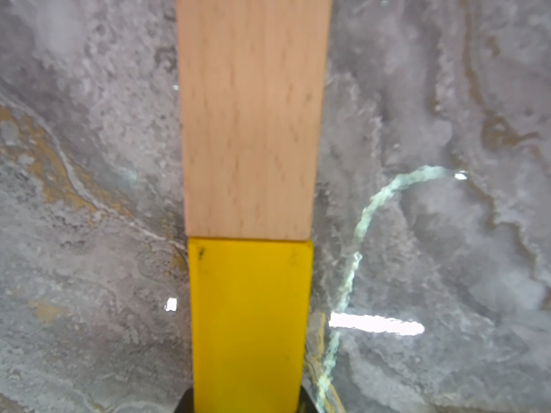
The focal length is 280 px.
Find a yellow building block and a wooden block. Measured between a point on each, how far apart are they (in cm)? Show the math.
Yellow building block: pixel (249, 276), depth ~ 6.6 cm
Wooden block: pixel (252, 46), depth ~ 5.3 cm
Offset in the image plane ~ 4.2 cm
Depth offset = 6.6 - 5.3 = 1.3 cm
Straight-line distance = sqrt(offset in the image plane**2 + depth offset**2) = sqrt(4.2**2 + 1.3**2) = 4.4 cm
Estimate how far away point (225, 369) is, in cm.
7.4
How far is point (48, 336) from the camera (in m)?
0.092
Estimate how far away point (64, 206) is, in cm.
7.8
